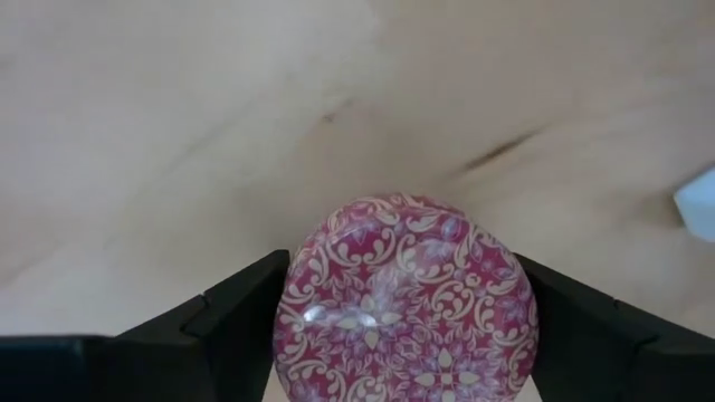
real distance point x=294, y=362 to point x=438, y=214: 4.4 cm
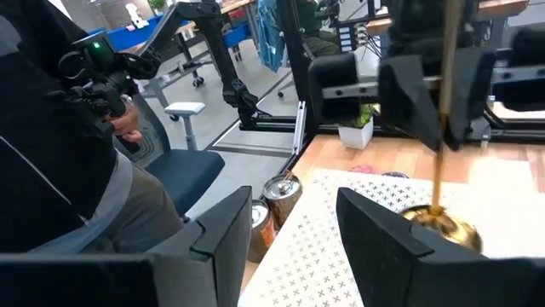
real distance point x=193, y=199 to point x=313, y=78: 119.0 cm
